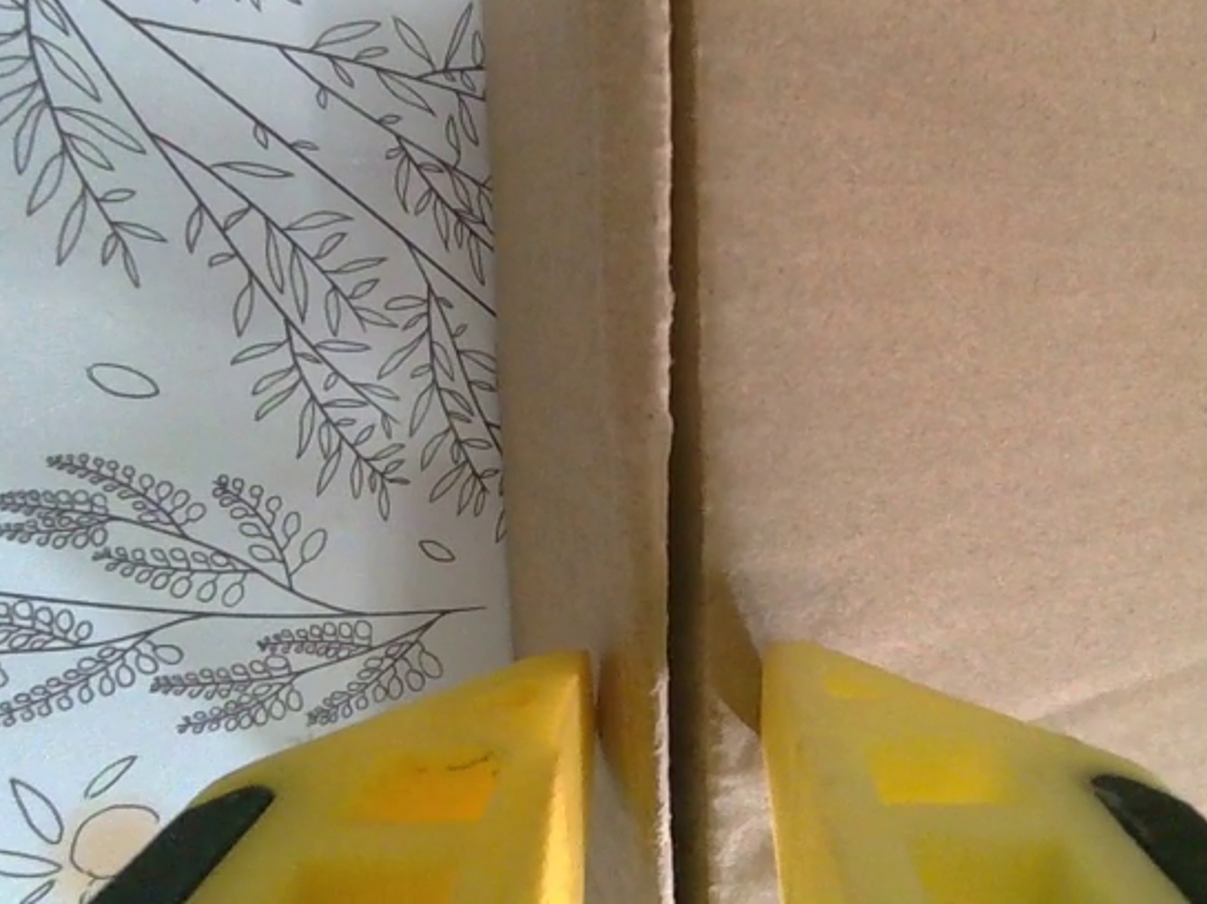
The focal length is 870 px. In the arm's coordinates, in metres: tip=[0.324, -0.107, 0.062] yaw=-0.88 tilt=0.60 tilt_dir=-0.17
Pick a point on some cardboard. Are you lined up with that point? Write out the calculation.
Cardboard: at (973, 134)
Going straight down, the gripper lands at: (679, 689)
Offset right in the picture ≈ 0.038 m
Offset up in the picture ≈ 0.062 m
Picture right, in the arm's axes = (cos(yaw), sin(yaw)) = (cos(-0.88), sin(-0.88)) = (0.637, -0.771)
Picture up, in the arm's axes = (-sin(yaw), cos(yaw)) = (0.771, 0.637)
Move = offset right · picture right + offset up · picture up = 0.038 · (0.637, -0.771) + 0.062 · (0.771, 0.637) = (0.072, 0.010) m
New position = tip + move = (0.324, -0.107) + (0.072, 0.010) = (0.396, -0.097) m
Length of the move = √(0.072² + 0.010²) = 0.073 m
Lined up (within 0.02 m)? 0.073 ≥ 0.02, so no
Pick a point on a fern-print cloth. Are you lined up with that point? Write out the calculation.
Fern-print cloth: at (224, 439)
Going straight down, the gripper lands at: (679, 689)
Offset right in the picture ≈ -0.043 m
Offset up in the picture ≈ 0.025 m
Picture right, in the arm's axes = (cos(yaw), sin(yaw)) = (cos(-0.88), sin(-0.88)) = (0.637, -0.771)
Picture up, in the arm's axes = (-sin(yaw), cos(yaw)) = (0.771, 0.637)
Move = offset right · picture right + offset up · picture up = -0.043 · (0.637, -0.771) + 0.025 · (0.771, 0.637) = (-0.008, 0.049) m
New position = tip + move = (0.324, -0.107) + (-0.008, 0.049) = (0.316, -0.058) m
Length of the move = √((-0.008)² + 0.049²) = 0.050 m
Lined up (within 0.02 m)? 0.050 ≥ 0.02, so no
